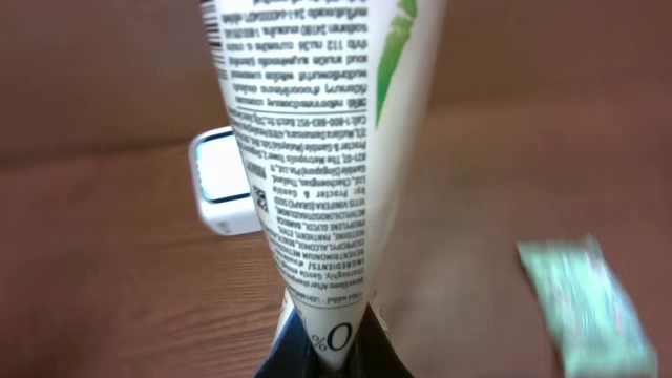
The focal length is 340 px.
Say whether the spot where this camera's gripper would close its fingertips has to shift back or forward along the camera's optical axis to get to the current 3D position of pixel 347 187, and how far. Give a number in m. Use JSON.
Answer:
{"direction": "back", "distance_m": 0.042}

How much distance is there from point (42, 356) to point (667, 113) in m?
0.855

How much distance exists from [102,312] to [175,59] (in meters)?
0.348

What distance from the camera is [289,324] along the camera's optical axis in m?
0.075

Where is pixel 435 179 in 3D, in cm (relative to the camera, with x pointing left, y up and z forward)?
(-13.2, 1.1, 44.2)

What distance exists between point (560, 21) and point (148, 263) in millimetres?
580

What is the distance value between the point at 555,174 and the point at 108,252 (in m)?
0.614

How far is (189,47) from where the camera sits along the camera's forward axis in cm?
38.7

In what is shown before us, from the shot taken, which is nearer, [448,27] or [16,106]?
[448,27]

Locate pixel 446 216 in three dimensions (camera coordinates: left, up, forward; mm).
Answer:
(-140, -36, 419)

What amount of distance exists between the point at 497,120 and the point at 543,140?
0.062 metres

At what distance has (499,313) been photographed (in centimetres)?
36.6

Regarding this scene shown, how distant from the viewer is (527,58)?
39.5 centimetres

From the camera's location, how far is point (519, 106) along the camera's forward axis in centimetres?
45.8

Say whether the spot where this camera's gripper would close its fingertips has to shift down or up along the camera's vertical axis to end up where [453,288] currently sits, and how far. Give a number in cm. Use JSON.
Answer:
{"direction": "down", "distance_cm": 7.9}

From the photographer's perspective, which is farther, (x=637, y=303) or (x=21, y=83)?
(x=21, y=83)

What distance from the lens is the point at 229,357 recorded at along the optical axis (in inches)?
15.76

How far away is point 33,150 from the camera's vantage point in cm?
59.4

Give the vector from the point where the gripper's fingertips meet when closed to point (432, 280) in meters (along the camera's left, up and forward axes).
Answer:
(-0.115, -0.073, 0.298)

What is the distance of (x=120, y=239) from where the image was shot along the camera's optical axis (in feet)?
1.628

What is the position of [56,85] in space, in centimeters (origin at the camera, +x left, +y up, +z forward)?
(36.6, 13.5, 44.6)

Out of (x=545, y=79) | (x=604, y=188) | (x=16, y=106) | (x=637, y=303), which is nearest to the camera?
(x=637, y=303)

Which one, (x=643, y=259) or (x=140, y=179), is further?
(x=140, y=179)

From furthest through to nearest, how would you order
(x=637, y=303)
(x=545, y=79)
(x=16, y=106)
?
1. (x=16, y=106)
2. (x=545, y=79)
3. (x=637, y=303)

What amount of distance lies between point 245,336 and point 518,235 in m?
0.344

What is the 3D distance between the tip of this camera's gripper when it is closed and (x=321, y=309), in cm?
3.5

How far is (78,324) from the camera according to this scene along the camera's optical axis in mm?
454
